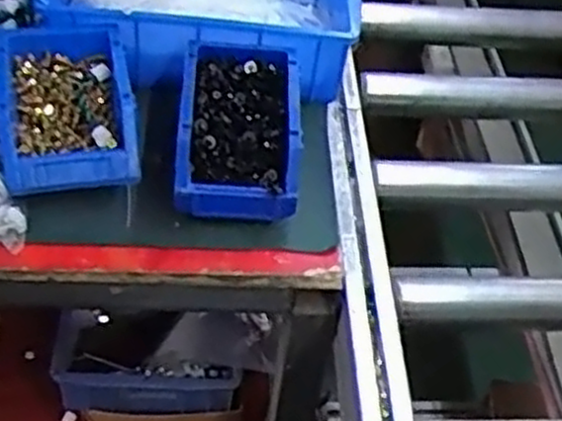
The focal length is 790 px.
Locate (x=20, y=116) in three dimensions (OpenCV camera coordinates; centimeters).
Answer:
(-21.4, -7.8, 65.8)

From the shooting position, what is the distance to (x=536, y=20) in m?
1.045

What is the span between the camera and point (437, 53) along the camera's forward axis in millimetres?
1289

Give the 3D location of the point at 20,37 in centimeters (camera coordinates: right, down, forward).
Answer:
(-22.8, -15.2, 70.0)

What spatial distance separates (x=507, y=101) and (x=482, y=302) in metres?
0.330

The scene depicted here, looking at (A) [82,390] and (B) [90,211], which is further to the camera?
(A) [82,390]

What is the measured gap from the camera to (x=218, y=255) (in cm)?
64.6

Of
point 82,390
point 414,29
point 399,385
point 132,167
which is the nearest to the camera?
point 399,385

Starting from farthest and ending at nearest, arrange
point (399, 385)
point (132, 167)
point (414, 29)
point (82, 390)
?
point (414, 29) → point (82, 390) → point (132, 167) → point (399, 385)

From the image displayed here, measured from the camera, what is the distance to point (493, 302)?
0.694 metres

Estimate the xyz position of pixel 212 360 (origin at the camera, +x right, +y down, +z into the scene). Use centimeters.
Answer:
(-7.8, 17.0, 89.8)

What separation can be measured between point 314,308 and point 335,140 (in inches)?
7.57

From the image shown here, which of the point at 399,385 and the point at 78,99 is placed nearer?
the point at 399,385

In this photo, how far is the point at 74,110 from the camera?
2.243 ft

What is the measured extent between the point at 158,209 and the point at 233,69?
15.0cm

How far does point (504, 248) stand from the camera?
3.150ft

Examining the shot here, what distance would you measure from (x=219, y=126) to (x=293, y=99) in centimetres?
6.7

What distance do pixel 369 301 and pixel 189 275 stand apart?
151 mm

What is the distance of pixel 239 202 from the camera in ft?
2.120

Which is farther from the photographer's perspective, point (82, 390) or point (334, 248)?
point (82, 390)

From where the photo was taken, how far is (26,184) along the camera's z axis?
639mm

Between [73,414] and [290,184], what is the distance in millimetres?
445

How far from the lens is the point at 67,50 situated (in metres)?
0.719
